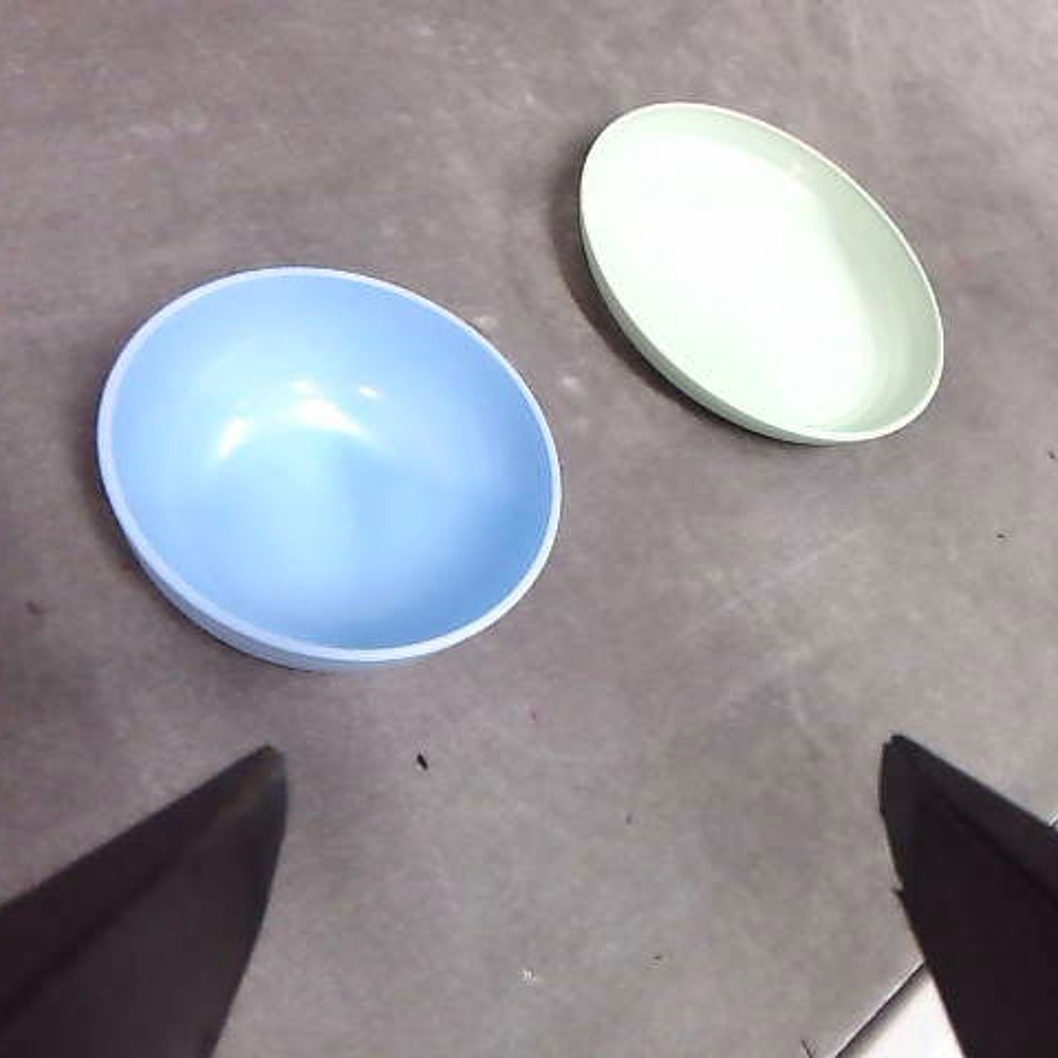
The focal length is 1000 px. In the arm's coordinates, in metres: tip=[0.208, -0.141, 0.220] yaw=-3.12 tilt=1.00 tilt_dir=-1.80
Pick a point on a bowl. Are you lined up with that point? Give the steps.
Bowl: at (327, 461)
Where the gripper would land if lowered vertically: (337, 1021)
Error right in the image ≈ -0.030 m
Error up in the image ≈ 0.171 m
Image right, in the arm's axes = (cos(yaw), sin(yaw)) = (cos(-3.12), sin(-3.12)) = (-1.000, -0.022)
Image up, in the arm's axes = (-sin(yaw), cos(yaw)) = (0.022, -1.000)
Move = error right × image right + error up × image up = -0.030 × (-1.000, -0.022) + 0.171 × (0.022, -1.000) = (0.034, -0.170) m
Target = tip + move = (0.208, -0.141) + (0.034, -0.170) = (0.242, -0.311) m
Distance to move = √(0.034² + (-0.170)²) = 0.173 m
Lined up (within 0.02 m)? 0.173 ≥ 0.02, so no
